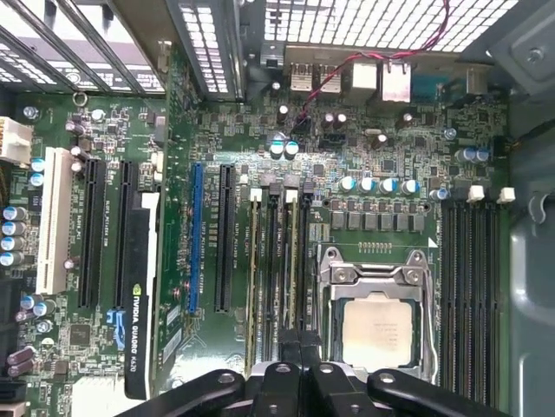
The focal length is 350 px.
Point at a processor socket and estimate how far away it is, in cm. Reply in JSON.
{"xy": [375, 306], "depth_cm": 21.3}
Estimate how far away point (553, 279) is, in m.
0.20
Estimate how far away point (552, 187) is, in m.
0.20
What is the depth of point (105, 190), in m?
0.22
